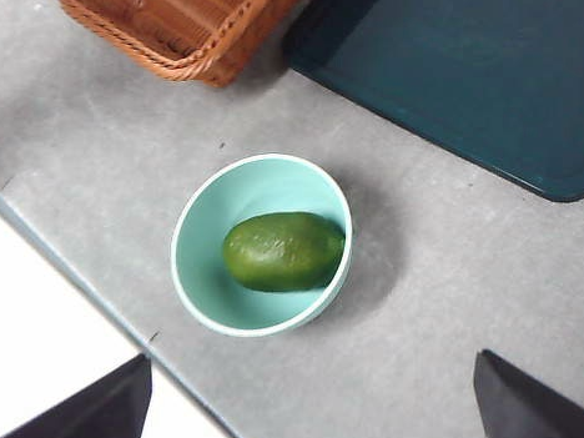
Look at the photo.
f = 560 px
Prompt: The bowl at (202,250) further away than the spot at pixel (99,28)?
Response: No.

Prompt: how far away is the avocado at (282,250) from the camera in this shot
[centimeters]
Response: Around 34.6 centimeters.

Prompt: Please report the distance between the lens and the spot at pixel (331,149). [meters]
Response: Around 0.424 meters.

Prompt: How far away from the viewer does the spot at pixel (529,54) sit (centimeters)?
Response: Around 39.3 centimeters.

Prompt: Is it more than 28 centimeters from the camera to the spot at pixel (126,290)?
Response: Yes.

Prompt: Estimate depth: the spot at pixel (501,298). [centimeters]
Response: Around 34.3 centimeters.

